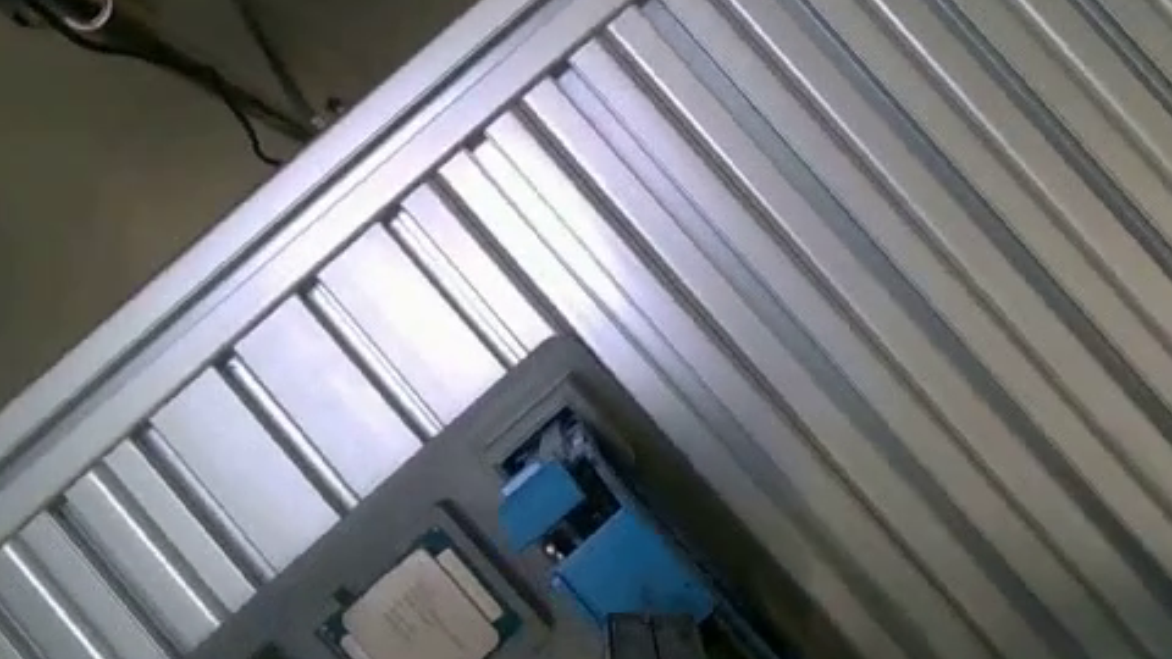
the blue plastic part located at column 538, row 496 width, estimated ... 1.6 cm
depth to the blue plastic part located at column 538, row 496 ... 17.9 cm
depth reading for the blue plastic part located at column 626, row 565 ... 17.9 cm
